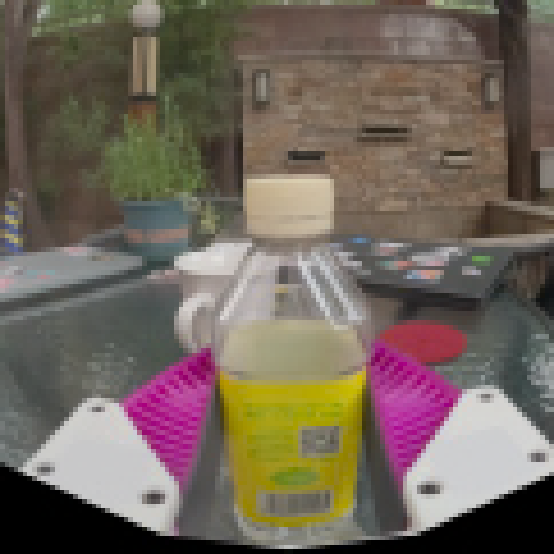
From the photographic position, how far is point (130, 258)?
0.67 meters

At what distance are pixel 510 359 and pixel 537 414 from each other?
96 millimetres

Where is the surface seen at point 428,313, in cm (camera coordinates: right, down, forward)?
(17.5, 4.9, 44.8)

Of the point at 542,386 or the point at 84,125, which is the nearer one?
the point at 542,386

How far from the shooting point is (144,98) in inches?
94.33

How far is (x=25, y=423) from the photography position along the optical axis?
0.769ft

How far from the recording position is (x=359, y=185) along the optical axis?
3351 mm

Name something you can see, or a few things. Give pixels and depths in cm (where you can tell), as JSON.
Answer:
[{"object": "potted plant", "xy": [144, 157], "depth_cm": 68.6}, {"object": "clear plastic bottle", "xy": [290, 386]}, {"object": "brick wall", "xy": [373, 121]}]

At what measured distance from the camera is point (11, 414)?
0.24 m

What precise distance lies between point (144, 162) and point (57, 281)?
0.28 metres

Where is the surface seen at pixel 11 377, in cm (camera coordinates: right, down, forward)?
(-23.5, 10.6, 29.2)

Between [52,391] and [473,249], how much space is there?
626mm

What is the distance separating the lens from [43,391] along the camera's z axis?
28.3 centimetres

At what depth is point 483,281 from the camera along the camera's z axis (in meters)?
0.48

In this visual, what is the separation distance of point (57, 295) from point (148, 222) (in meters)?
0.23

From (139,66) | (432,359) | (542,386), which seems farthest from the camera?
(139,66)

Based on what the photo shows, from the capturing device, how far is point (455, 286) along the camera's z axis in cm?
47.3

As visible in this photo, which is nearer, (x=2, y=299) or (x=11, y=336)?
(x=11, y=336)
